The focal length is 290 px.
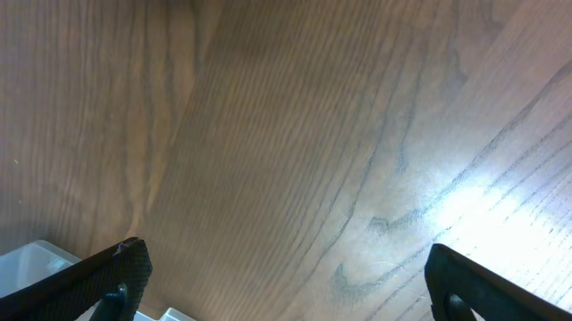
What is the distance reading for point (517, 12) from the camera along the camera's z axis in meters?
0.184

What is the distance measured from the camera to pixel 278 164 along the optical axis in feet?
0.795

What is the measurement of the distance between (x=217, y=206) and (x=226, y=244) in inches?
1.58

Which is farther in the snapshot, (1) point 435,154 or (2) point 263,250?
(2) point 263,250

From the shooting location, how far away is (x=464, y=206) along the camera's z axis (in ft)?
0.735

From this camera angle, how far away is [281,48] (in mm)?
215

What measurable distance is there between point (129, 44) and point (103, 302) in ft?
0.717

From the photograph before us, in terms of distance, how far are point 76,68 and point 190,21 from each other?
118mm

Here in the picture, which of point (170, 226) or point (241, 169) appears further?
point (170, 226)

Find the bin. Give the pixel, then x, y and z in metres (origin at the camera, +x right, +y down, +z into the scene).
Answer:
(27, 261), at (-0.288, 0.116, 0.323)

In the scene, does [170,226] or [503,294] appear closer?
[503,294]

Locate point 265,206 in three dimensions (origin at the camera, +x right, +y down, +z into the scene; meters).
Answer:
(-0.015, 0.042, 0.256)

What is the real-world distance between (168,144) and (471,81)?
0.243 m

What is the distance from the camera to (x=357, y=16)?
0.201 m

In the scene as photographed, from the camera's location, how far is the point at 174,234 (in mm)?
284

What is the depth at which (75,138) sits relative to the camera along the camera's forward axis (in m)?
0.274

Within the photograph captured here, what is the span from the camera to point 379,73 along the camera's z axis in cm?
20.8

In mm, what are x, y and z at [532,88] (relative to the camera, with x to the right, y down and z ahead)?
(168, -48, 194)
